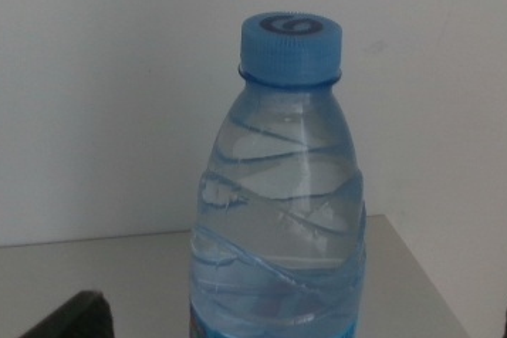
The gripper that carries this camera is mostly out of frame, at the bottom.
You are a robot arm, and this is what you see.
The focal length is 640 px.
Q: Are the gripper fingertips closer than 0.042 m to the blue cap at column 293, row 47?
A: no
